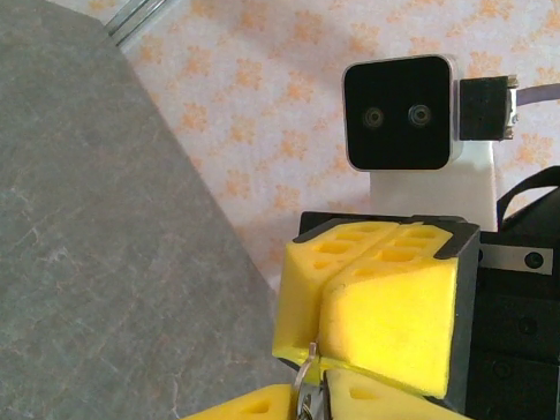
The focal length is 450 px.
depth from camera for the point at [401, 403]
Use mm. 73 mm
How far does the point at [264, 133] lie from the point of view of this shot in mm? 781 mm
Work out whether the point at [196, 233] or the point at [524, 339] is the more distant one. The point at [196, 233]
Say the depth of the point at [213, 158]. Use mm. 818 mm
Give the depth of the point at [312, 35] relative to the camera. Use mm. 733 mm
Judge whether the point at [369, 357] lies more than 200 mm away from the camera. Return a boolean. False
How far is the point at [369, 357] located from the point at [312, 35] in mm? 708 mm
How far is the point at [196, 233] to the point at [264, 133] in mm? 221 mm
